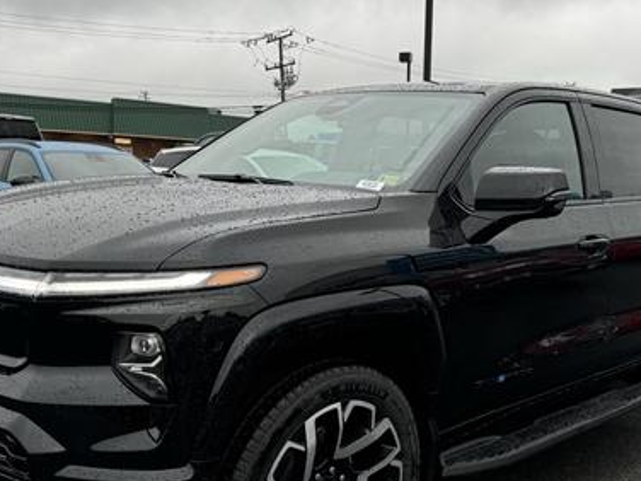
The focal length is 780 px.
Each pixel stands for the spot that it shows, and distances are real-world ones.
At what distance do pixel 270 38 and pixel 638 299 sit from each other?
4981 cm

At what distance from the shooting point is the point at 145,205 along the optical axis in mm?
2496

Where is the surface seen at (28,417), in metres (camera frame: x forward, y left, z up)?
(2.02, 0.75, -0.45)

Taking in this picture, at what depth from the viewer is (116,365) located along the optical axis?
2.03m

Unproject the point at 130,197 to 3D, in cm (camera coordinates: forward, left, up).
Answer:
(264, 63, 14)

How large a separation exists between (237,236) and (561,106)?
1905mm

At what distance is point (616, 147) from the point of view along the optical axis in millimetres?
3725

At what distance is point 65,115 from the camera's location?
37.2 meters

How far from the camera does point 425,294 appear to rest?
2.55 m

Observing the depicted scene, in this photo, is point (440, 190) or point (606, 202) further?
point (606, 202)

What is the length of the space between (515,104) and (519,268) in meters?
0.73

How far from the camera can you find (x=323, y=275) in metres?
2.31

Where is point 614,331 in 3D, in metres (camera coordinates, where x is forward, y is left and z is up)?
(3.43, -1.31, -0.41)

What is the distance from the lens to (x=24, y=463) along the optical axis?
201 cm

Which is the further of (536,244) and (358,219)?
(536,244)

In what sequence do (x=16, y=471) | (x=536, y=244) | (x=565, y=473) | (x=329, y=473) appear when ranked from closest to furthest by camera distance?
(x=16, y=471) → (x=329, y=473) → (x=536, y=244) → (x=565, y=473)

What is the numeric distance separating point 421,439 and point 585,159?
158 centimetres

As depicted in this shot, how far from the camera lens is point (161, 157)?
17.7 feet

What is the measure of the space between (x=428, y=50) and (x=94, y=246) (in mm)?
10824

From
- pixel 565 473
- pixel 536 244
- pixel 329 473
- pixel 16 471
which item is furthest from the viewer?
pixel 565 473

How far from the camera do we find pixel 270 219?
2.36 m

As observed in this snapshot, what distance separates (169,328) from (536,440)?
1.66 metres

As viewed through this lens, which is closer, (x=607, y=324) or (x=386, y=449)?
(x=386, y=449)
